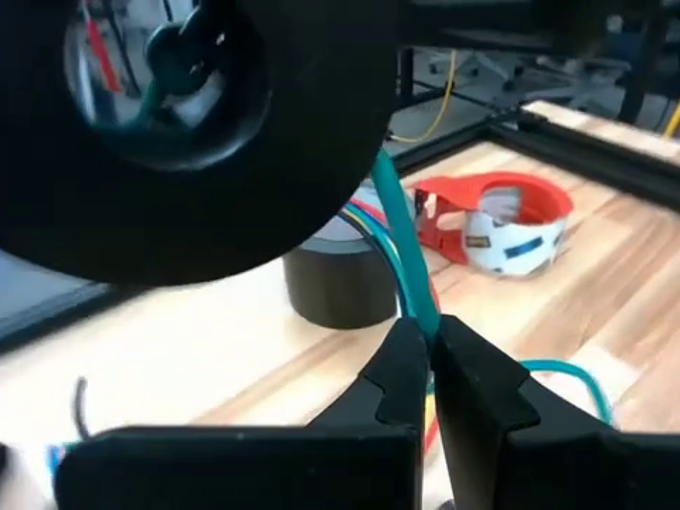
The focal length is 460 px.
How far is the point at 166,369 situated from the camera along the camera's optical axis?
1.082ft

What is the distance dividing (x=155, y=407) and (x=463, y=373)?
282 mm

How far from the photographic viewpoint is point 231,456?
0.035m

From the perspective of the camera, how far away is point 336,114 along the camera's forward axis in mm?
64

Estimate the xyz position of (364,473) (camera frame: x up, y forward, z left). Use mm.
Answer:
(-16, 34, -2)

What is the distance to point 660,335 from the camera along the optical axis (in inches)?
12.55

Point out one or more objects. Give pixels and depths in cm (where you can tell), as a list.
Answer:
- dark tape roll (336, 288): 32.1 cm
- green cord (400, 276)

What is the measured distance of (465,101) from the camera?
2.923 meters

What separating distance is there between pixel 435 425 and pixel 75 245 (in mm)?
246

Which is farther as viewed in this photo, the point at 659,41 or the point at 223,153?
the point at 659,41

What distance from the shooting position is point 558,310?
0.345 metres

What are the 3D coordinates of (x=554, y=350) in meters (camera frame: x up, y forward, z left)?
(-0.068, 0.316, -0.154)

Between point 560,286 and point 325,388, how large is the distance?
21.1cm

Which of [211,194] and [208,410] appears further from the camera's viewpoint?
[208,410]

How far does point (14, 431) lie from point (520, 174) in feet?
1.388

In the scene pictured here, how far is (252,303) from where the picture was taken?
14.81 inches

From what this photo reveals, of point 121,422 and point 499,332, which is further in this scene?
point 499,332

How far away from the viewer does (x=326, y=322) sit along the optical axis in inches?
13.60
